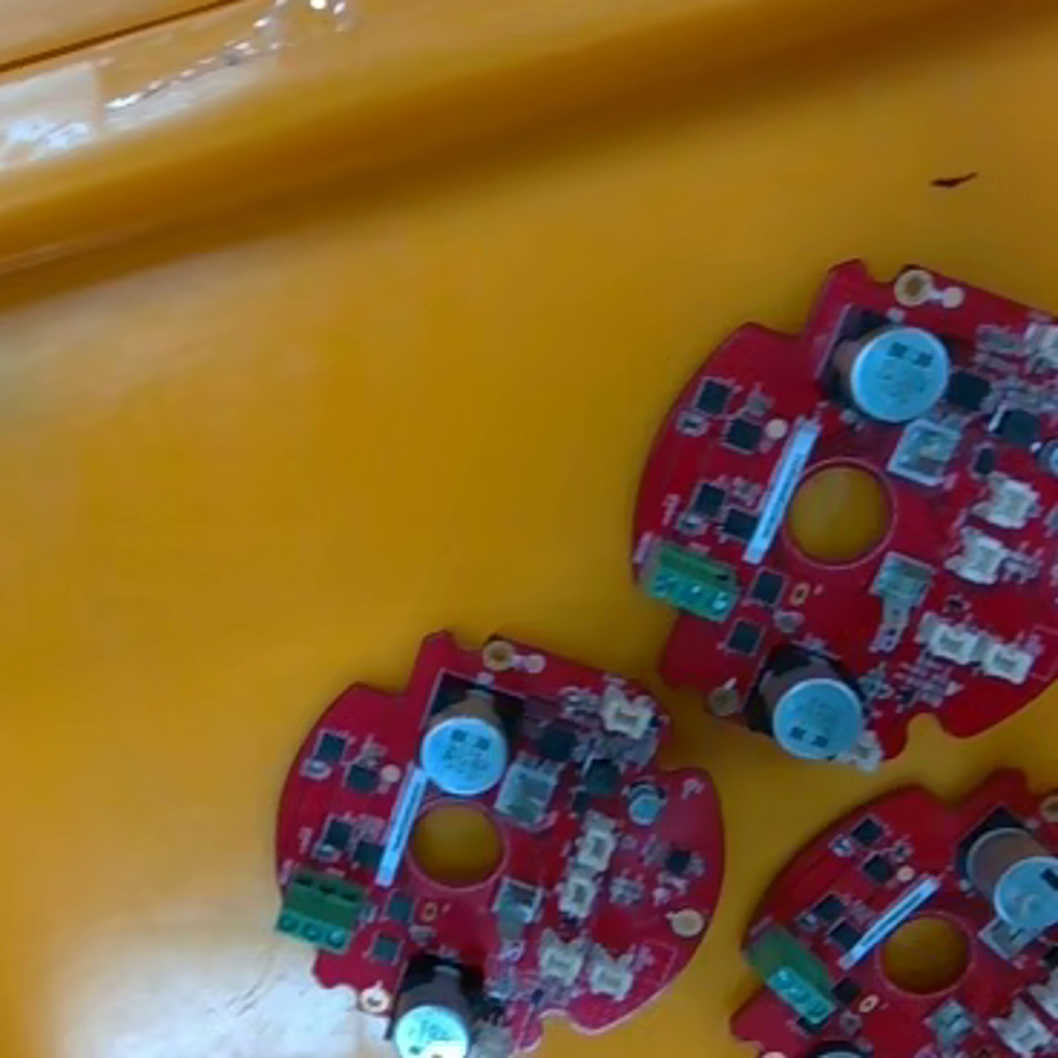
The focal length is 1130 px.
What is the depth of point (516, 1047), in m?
0.248
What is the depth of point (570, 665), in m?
0.220
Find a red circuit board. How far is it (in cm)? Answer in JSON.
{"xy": [573, 751], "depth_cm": 22.3}
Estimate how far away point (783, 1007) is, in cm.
25.2
